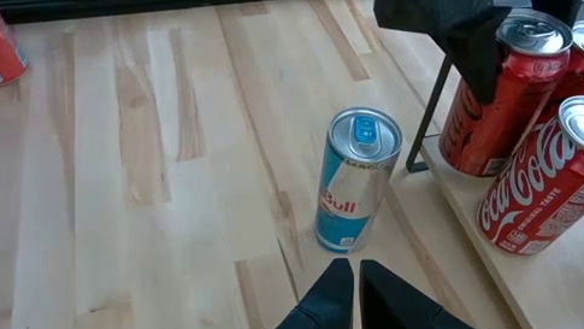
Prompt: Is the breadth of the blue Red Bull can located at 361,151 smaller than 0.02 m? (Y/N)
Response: N.

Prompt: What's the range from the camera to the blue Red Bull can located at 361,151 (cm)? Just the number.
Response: 26.1

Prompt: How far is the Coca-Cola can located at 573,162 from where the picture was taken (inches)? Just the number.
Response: 9.4

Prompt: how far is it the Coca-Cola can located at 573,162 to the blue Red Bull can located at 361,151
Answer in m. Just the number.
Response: 0.131

